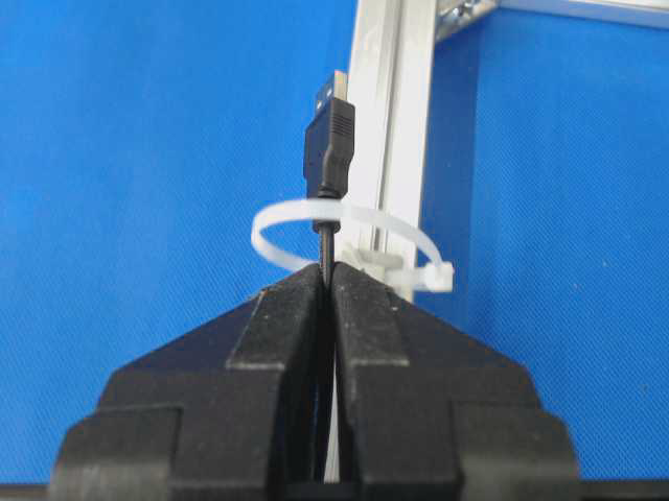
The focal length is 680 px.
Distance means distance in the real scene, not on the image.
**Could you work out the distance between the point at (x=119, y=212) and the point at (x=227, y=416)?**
189 millimeters

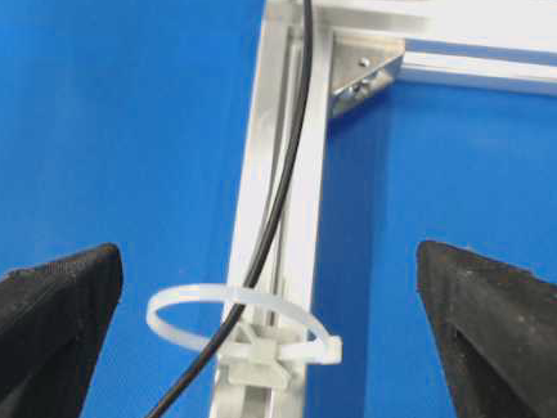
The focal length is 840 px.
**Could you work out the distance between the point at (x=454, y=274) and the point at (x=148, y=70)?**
253 millimeters

